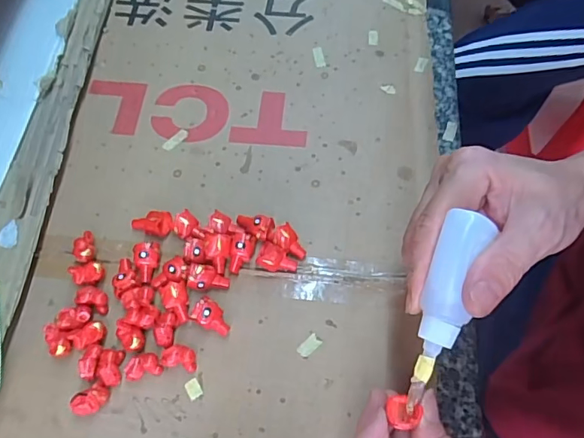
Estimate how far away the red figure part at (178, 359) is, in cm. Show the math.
Opposite edges: (160, 359), (196, 359)
Real size: about 2.2 cm
Size in pixels = 196 - 160 = 36 px
Focal length: about 490 px
Depth = focal length * real size / size in pixels = 490 * 2.2 / 36 = 29.9 cm
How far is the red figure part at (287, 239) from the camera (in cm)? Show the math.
Opposite edges: (277, 226), (301, 260)
Real size: about 2.7 cm
Size in pixels = sqrt((301 - 277)^2 + (260 - 226)^2) = 42 px
Depth = focal length * real size / size in pixels = 490 * 2.7 / 42 = 31.5 cm
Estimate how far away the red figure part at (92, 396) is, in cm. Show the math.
Opposite edges: (71, 411), (110, 389)
Real size: about 2.6 cm
Size in pixels = sqrt((110 - 71)^2 + (411 - 389)^2) = 45 px
Depth = focal length * real size / size in pixels = 490 * 2.6 / 45 = 28.3 cm
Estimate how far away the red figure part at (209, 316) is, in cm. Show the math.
Opposite edges: (192, 306), (230, 329)
Real size: about 2.7 cm
Size in pixels = sqrt((230 - 192)^2 + (329 - 306)^2) = 44 px
Depth = focal length * real size / size in pixels = 490 * 2.7 / 44 = 30.1 cm
